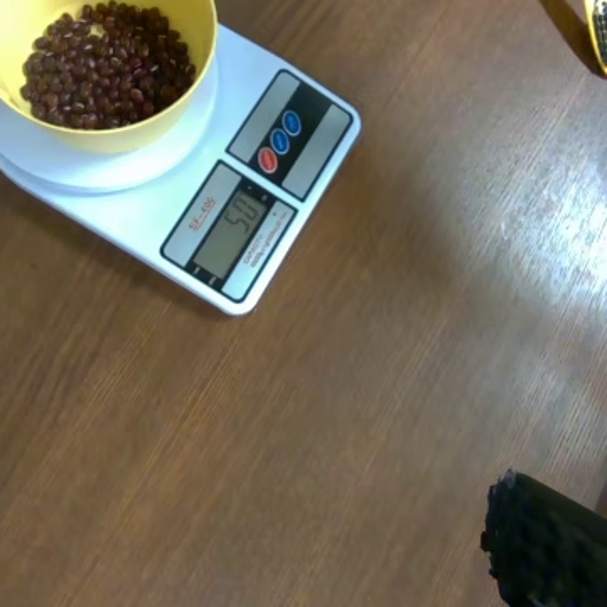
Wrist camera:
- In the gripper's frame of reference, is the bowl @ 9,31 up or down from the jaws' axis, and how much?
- 8 centimeters up.
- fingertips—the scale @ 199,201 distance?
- 24 centimeters.
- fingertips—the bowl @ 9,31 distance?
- 29 centimeters.
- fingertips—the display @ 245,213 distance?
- 24 centimeters.
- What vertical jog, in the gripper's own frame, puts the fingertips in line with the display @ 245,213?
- 2 centimeters down.
